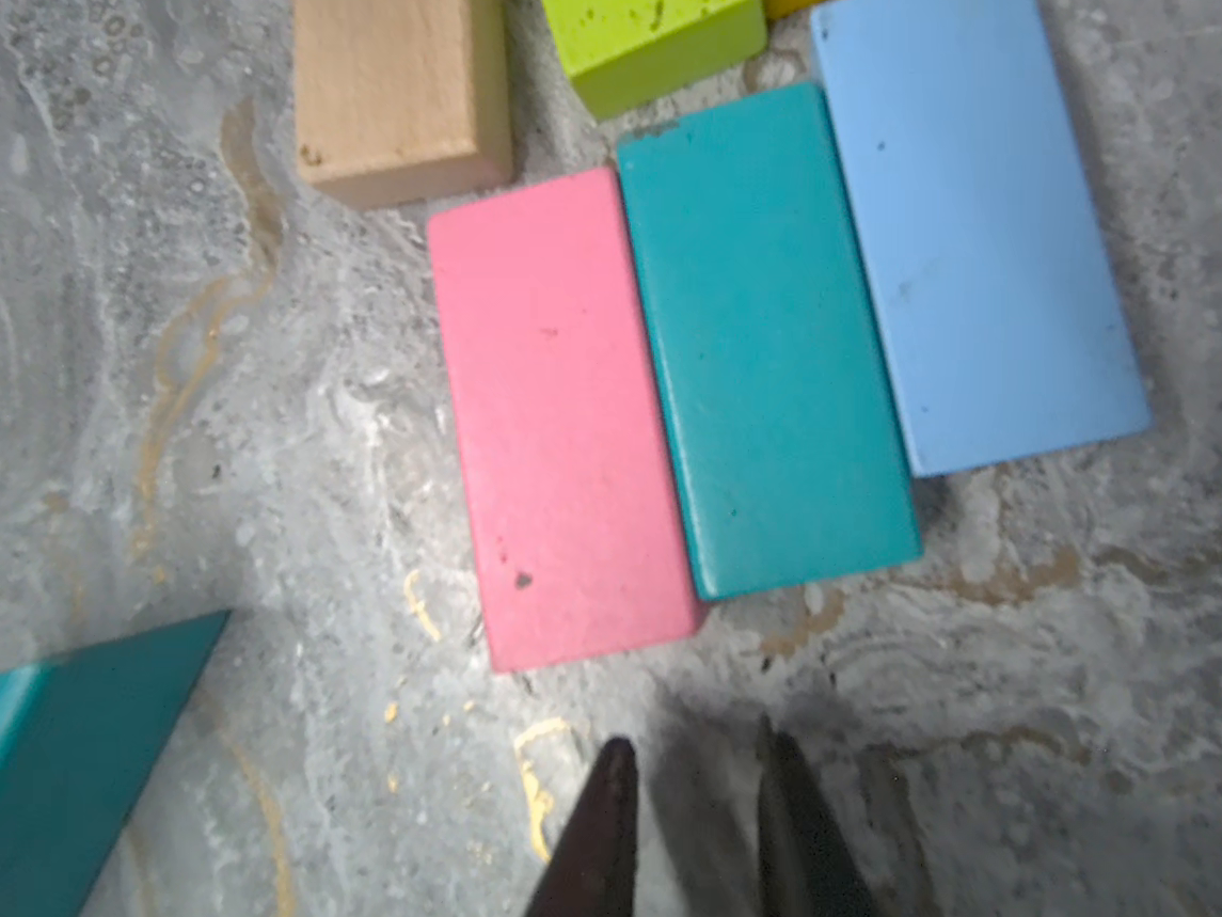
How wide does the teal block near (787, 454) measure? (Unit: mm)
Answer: Best guess: 29 mm.
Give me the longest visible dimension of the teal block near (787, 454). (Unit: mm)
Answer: 60 mm, roughly.
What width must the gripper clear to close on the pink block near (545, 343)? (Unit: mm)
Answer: 28 mm or so.
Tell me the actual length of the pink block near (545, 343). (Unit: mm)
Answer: Estimated 59 mm.
